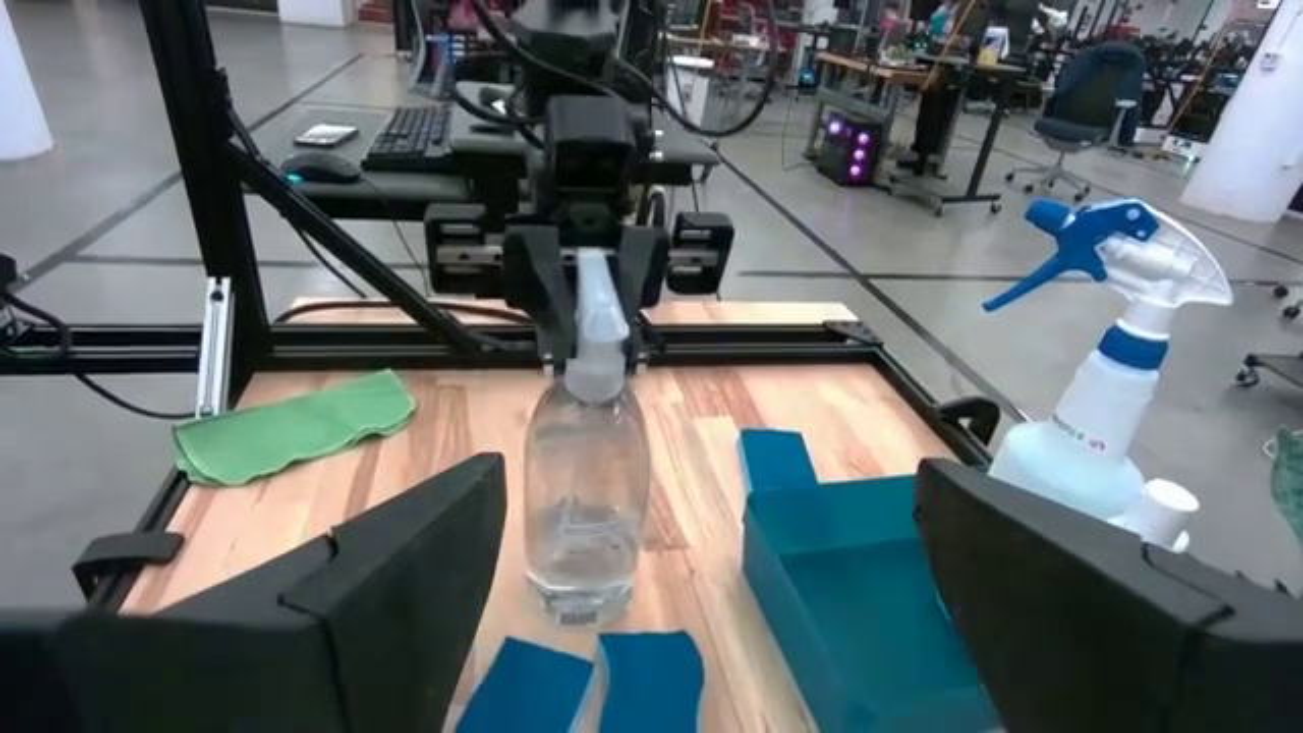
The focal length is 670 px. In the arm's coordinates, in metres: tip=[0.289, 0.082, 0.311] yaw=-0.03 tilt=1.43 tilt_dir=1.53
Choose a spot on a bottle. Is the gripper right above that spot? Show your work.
Bottle: at (589, 489)
Spot straight below the gripper: below the image
Offset right in the image ≈ -0.033 m
Offset up in the image ≈ 0.221 m
Image right, in the arm's axes = (cos(yaw), sin(yaw)) = (cos(-0.03), sin(-0.03)) = (1.000, -0.030)
Image up, in the arm's axes = (-sin(yaw), cos(yaw)) = (0.030, 1.000)
Move = offset right × image right + offset up × image up = -0.033 × (1.000, -0.030) + 0.221 × (0.030, 1.000) = (-0.026, 0.222) m
New position = tip + move = (0.289, 0.082) + (-0.026, 0.222) = (0.263, 0.304) m
Length of the move = √((-0.026)² + 0.222²) = 0.224 m
Lined up (within 0.02 m)? 0.224 ≥ 0.02, so no
